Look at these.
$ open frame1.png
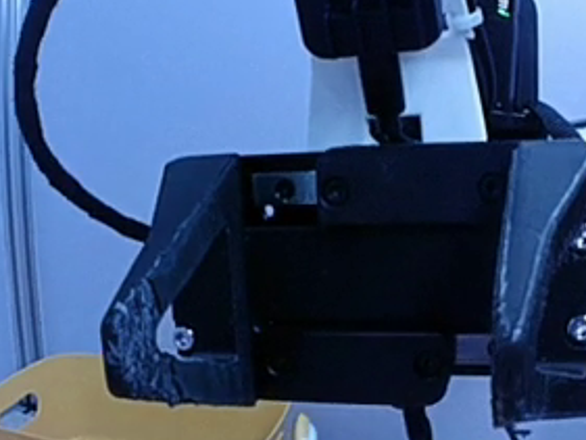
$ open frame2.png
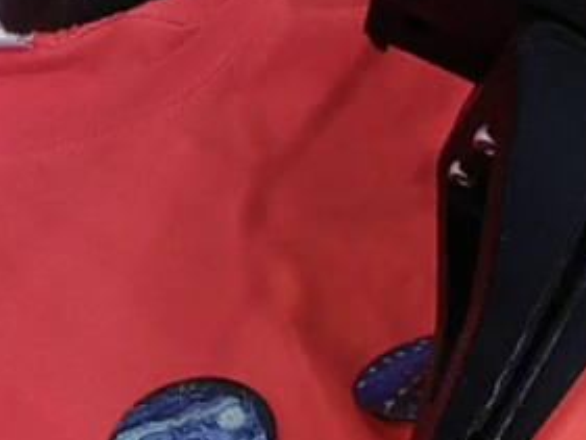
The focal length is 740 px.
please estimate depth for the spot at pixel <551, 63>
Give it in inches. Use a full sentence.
The z-distance from the camera to the spot at pixel <551, 63> is 4.1 inches.
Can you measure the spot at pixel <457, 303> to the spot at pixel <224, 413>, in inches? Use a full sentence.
distance from the spot at pixel <457, 303> to the spot at pixel <224, 413> is roughly 3.3 inches
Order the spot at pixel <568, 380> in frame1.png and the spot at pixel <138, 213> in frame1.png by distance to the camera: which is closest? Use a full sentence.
Between the spot at pixel <568, 380> in frame1.png and the spot at pixel <138, 213> in frame1.png, the lens is nearest to the spot at pixel <568, 380> in frame1.png.
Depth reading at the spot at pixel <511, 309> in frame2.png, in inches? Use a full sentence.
The scene depth at the spot at pixel <511, 309> in frame2.png is 4.2 inches.
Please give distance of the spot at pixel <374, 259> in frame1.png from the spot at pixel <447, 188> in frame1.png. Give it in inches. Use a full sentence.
The real-world distance between the spot at pixel <374, 259> in frame1.png and the spot at pixel <447, 188> in frame1.png is approximately 1.0 inches.
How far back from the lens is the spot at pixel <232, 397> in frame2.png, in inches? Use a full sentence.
The range from the camera to the spot at pixel <232, 397> in frame2.png is 7.7 inches.
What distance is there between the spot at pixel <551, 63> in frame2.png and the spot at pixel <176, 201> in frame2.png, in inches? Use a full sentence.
The Euclidean distance from the spot at pixel <551, 63> in frame2.png to the spot at pixel <176, 201> in frame2.png measures 5.9 inches.
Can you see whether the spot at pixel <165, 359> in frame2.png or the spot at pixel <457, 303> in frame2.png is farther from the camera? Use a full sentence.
Comparing the spot at pixel <457, 303> in frame2.png and the spot at pixel <165, 359> in frame2.png, the more distant object is the spot at pixel <165, 359> in frame2.png.
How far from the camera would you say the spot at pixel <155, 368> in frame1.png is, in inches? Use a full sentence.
The spot at pixel <155, 368> in frame1.png is at a depth of 5.3 inches.
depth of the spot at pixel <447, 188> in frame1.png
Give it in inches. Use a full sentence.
From the lens, the spot at pixel <447, 188> in frame1.png is about 7.0 inches away.
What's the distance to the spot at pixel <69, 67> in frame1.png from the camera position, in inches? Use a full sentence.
The scene depth at the spot at pixel <69, 67> in frame1.png is 35.5 inches.
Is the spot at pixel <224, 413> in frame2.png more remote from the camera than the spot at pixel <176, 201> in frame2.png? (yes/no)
no
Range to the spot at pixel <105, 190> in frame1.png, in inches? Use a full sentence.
The spot at pixel <105, 190> in frame1.png lies at roughly 36.0 inches from the camera.
